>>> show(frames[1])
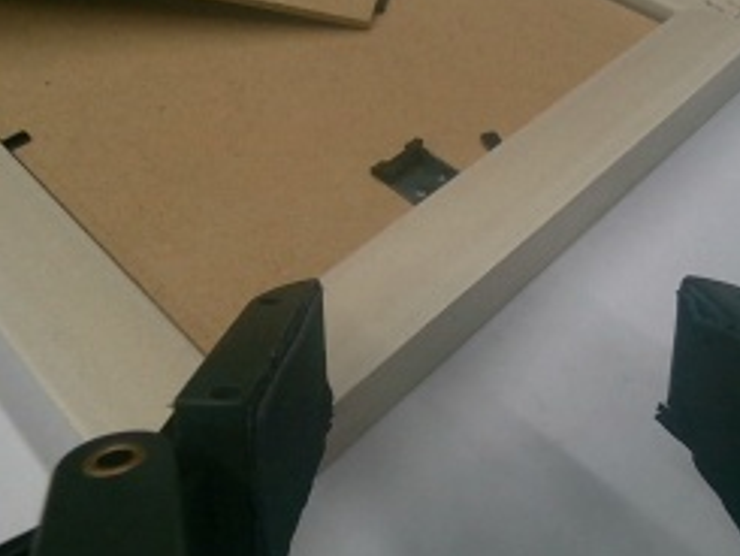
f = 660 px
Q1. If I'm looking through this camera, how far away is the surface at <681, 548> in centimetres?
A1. 11.1

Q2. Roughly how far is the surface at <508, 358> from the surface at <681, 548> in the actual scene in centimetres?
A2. 4.8

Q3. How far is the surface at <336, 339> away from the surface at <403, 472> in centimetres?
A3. 3.6

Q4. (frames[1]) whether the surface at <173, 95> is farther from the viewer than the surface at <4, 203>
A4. Yes

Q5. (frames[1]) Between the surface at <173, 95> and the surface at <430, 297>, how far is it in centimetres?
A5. 10.6

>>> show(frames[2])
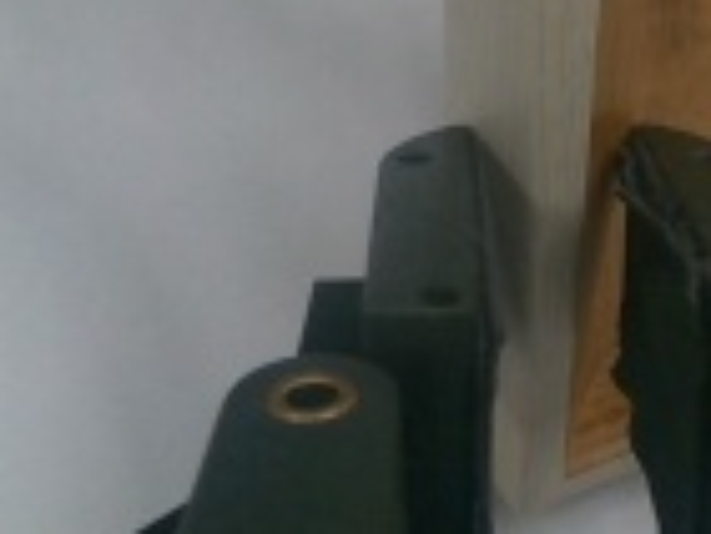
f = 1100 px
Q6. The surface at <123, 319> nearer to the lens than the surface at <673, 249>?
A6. No

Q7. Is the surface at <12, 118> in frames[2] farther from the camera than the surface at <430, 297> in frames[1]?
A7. Yes

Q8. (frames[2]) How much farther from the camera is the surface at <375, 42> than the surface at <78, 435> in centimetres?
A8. 3.6

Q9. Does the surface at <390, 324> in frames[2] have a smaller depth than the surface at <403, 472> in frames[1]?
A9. Yes

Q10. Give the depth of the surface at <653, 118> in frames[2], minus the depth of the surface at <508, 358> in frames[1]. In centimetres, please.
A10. -4.4

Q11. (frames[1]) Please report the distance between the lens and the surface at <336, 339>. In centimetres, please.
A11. 10.4

